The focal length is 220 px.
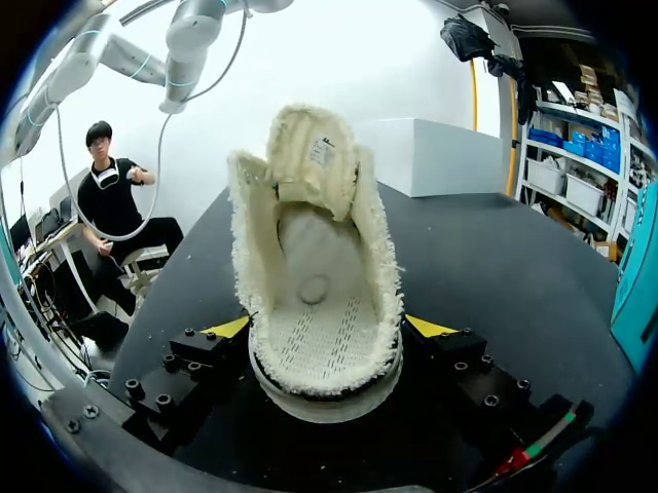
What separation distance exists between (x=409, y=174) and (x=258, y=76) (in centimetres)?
141.9

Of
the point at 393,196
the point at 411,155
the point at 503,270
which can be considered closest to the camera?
the point at 503,270

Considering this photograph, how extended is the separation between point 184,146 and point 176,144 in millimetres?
78

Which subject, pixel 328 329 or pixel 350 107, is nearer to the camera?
pixel 328 329

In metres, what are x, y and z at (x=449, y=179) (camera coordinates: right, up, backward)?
(0.231, 0.126, -0.363)

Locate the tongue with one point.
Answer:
(309,154)

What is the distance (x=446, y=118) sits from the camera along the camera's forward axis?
143.0 centimetres

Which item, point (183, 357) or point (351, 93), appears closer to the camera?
point (183, 357)

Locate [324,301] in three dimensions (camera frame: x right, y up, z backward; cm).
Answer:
(-0.4, -3.4, -12.7)

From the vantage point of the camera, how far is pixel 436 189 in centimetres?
36.6

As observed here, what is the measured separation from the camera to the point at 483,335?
0.352 feet

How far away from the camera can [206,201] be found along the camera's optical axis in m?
1.45

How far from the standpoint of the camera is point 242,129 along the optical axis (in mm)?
1264

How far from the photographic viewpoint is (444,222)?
0.26 m

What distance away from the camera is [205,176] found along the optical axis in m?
1.35

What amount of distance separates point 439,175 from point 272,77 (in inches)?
55.52

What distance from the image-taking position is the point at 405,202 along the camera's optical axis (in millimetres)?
336

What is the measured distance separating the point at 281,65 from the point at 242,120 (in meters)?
0.49
